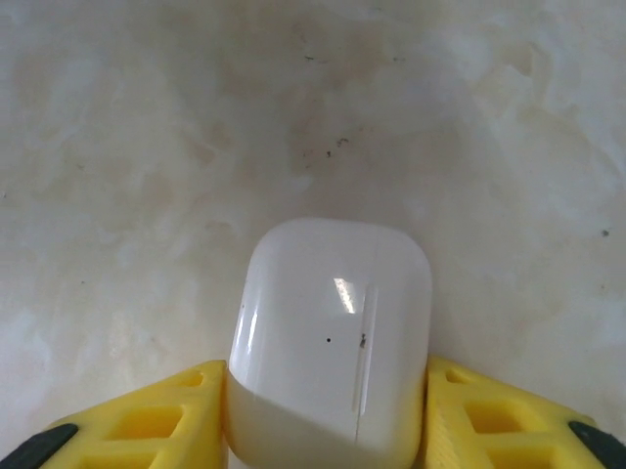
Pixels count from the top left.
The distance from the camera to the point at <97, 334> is 10.4 centimetres.
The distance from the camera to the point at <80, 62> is 13.3 centimetres.
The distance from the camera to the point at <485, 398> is 7.1 centimetres.
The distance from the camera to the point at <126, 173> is 11.9 centimetres.
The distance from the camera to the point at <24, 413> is 9.8 centimetres.
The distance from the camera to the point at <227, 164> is 11.9 centimetres.
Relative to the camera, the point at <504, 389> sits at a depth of 7.4 centimetres.
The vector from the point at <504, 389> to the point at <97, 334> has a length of 10.0 centimetres.
